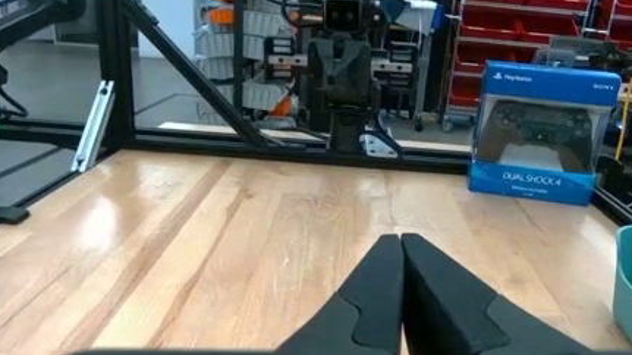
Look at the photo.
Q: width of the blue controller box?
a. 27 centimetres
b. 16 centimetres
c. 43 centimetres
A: b
